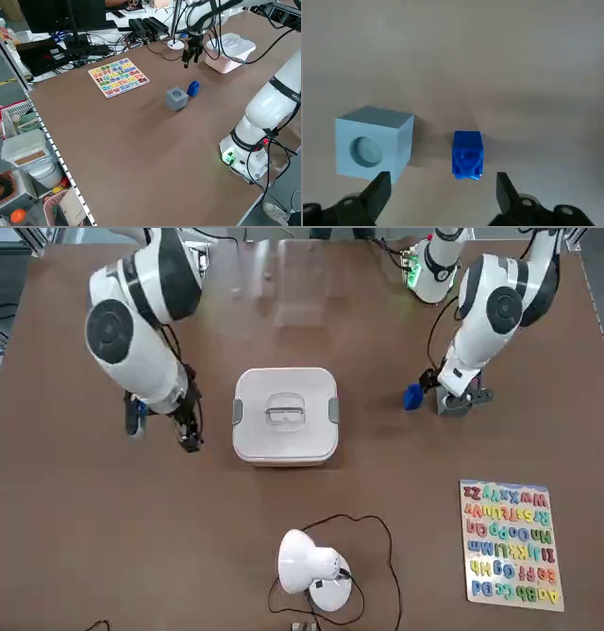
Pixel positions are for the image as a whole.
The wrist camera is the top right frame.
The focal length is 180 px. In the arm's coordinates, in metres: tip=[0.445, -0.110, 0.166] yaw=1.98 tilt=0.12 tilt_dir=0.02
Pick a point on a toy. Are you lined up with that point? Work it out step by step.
Toy: at (468, 154)
Spot straight below the gripper: (455, 122)
Offset right in the image ≈ 0.020 m
Offset up in the image ≈ -0.028 m
Image right, in the arm's axes = (cos(yaw), sin(yaw)) = (cos(1.98), sin(1.98)) = (-0.398, 0.917)
Image up, in the arm's axes = (-sin(yaw), cos(yaw)) = (-0.917, -0.398)
Move = offset right × image right + offset up × image up = 0.020 × (-0.398, 0.917) + (-0.028) × (-0.917, -0.398) = (0.018, 0.029) m
New position = tip + move = (0.445, -0.110) + (0.018, 0.029) = (0.463, -0.081) m
Distance to move = √(0.018² + 0.029²) = 0.034 m
Lined up (within 0.02 m)? 0.034 ≥ 0.02, so no
